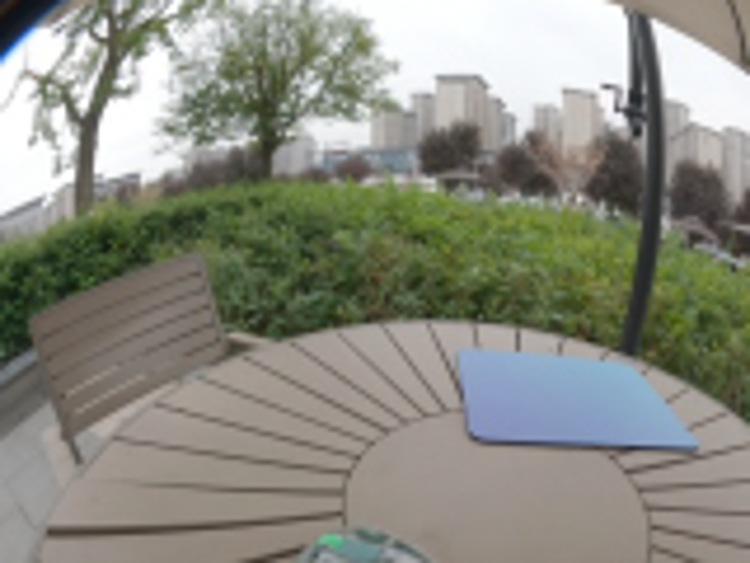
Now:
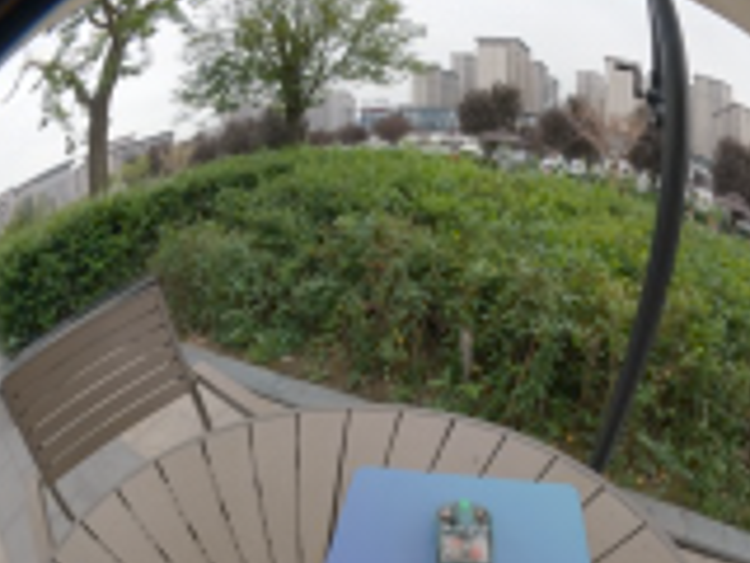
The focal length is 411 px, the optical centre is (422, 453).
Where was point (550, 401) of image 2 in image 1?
hidden
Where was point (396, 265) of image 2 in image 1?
[395, 272]
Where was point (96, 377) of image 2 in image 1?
[131, 331]
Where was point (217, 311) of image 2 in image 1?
hidden
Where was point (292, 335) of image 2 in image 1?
hidden
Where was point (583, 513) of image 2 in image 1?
[644, 380]
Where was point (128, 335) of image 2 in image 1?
[167, 295]
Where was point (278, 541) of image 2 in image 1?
[409, 390]
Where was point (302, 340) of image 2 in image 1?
hidden
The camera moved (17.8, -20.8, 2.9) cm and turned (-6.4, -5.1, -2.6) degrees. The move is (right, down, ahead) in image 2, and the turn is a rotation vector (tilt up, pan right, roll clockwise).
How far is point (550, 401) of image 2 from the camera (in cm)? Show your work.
Match in image 1: hidden, so can't triangulate
Estimated depth ≈ 158.8 cm
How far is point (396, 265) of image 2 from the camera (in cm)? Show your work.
Match in image 1: (395, 272)
Lens distortion: too large to triangulate
Estimated depth ≈ 168.8 cm
